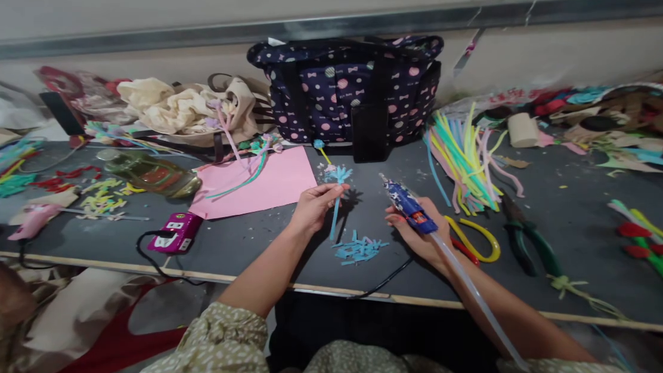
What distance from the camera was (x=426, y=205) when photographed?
0.258 metres

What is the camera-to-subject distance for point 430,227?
8.95 inches

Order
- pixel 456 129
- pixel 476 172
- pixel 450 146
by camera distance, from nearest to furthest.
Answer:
1. pixel 476 172
2. pixel 450 146
3. pixel 456 129

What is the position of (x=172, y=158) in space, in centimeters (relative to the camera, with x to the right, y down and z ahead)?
(-46.8, -10.9, 55.9)

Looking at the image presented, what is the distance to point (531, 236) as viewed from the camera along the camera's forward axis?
0.328m

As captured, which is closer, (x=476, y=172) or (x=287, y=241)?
(x=287, y=241)

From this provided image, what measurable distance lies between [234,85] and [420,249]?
23.07 inches

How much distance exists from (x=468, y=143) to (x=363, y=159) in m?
0.240

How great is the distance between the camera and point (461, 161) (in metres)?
0.399

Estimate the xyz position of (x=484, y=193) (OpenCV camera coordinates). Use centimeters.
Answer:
(28.5, 1.6, 34.9)

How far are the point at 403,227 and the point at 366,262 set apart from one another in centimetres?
13.0

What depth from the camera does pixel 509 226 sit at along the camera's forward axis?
34.7 cm

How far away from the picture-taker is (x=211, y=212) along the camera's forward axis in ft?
1.389

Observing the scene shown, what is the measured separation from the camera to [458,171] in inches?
15.51

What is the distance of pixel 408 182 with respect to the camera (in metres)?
0.420

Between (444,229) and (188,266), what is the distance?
462 millimetres

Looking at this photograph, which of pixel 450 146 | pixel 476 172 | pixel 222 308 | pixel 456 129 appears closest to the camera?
pixel 222 308

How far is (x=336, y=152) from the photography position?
19.37 inches

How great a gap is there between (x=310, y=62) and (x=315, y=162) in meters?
0.258

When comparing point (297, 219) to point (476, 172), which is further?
point (476, 172)

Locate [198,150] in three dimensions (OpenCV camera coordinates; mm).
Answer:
(-394, -142, 561)

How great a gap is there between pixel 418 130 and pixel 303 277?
513 millimetres

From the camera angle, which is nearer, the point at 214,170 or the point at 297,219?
the point at 297,219
